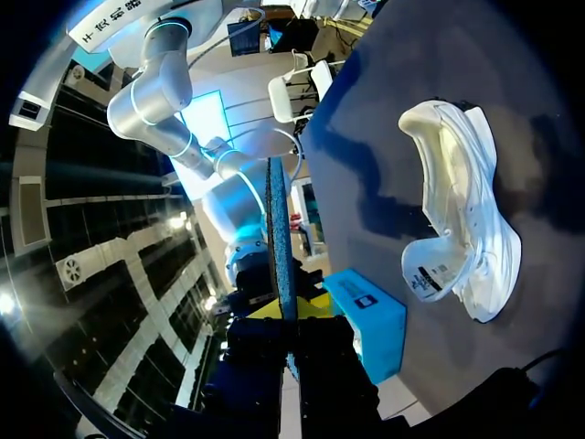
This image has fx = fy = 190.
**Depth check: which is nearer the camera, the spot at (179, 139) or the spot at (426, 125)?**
spot at (426, 125)

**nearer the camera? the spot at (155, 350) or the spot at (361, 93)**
spot at (361, 93)

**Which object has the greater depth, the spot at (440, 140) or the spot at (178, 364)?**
spot at (178, 364)

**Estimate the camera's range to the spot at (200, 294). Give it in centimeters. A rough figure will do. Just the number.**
623

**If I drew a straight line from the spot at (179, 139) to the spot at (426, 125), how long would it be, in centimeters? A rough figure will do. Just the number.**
51

